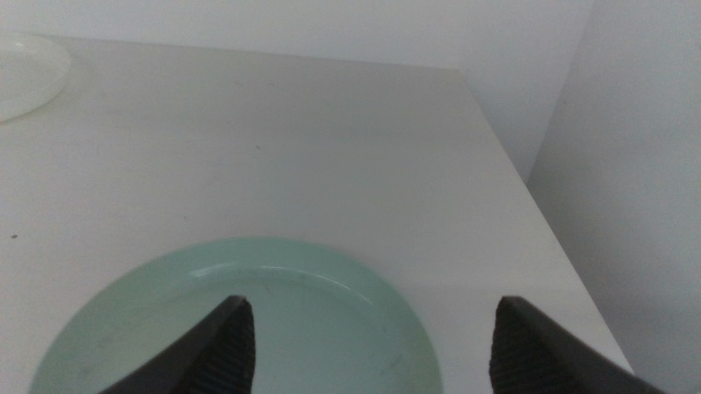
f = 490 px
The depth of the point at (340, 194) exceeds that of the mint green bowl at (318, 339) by 12.2 centimetres.
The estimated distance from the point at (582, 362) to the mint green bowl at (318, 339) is 19.6 centimetres.
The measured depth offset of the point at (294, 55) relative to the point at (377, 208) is 23.4 centimetres.
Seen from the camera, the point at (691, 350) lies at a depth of 41.2 centimetres.
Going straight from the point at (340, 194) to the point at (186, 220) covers 11.5 centimetres.
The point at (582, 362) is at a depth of 8.4 centimetres.
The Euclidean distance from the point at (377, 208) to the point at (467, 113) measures 21.6 centimetres.
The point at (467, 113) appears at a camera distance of 53.7 centimetres.
